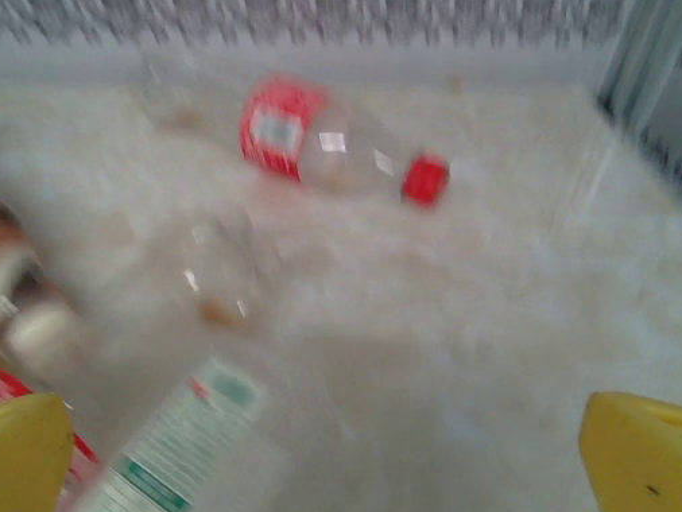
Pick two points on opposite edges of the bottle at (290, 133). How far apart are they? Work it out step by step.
Actual span ≈ 6.3 cm
Edge pixels: (276, 172), (310, 82)
Span in the image = √((310 - 276)² + (172 - 82)²) = 96 px
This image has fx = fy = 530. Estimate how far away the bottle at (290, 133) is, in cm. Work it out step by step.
Depth = focal length · actual span / span in the image = 530 · 6.3 / 96 = 34.8 cm
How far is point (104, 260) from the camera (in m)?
0.306
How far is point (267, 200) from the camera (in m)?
0.352
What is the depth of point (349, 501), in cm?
20.9
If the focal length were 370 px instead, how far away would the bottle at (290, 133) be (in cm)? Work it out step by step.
Depth = focal length · actual span / span in the image = 370 · 6.3 / 96 = 24.3 cm
